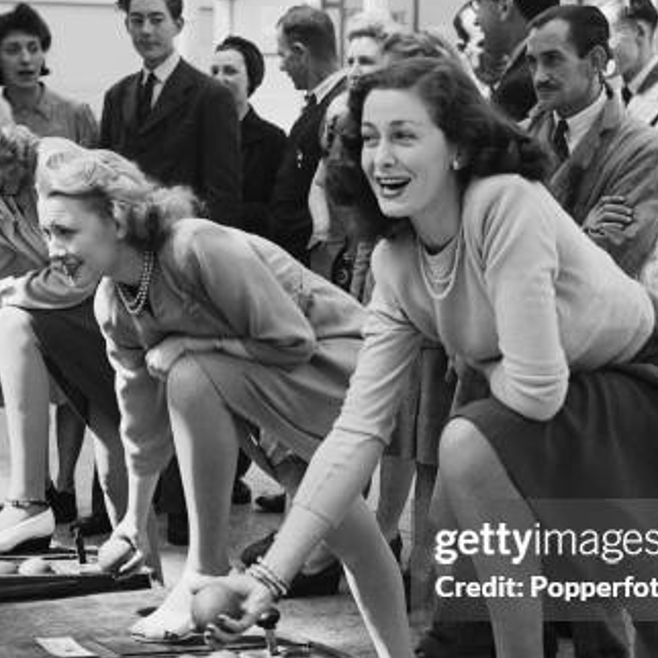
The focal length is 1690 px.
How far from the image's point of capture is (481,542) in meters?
2.61

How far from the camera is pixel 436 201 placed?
266cm

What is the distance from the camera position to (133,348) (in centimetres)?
383

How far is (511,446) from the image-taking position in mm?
2613

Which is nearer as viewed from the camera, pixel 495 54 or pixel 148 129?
pixel 495 54

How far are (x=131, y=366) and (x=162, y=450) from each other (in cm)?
22

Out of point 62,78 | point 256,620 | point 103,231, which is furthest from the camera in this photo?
point 62,78

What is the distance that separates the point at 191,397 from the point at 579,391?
3.88 ft

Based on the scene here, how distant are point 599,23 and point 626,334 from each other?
1264 mm

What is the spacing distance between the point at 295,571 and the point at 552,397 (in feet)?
1.61

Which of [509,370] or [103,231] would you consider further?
[103,231]

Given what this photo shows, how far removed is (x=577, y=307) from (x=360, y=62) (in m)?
1.87

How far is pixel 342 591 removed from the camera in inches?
189

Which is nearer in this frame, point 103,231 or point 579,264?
point 579,264

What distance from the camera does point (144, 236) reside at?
359cm

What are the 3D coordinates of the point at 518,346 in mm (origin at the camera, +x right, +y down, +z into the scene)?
(288, 27, 2578)

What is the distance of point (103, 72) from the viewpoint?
2239cm

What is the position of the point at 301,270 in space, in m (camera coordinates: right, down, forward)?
(-0.06, -0.13, 3.85)

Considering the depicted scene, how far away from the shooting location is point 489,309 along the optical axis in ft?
8.83

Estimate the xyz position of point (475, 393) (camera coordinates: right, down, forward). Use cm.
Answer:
(31, 13, 353)

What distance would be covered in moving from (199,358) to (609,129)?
1.07 m

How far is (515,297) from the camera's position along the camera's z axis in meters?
2.57

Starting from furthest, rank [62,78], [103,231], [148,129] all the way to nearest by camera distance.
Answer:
[62,78]
[148,129]
[103,231]
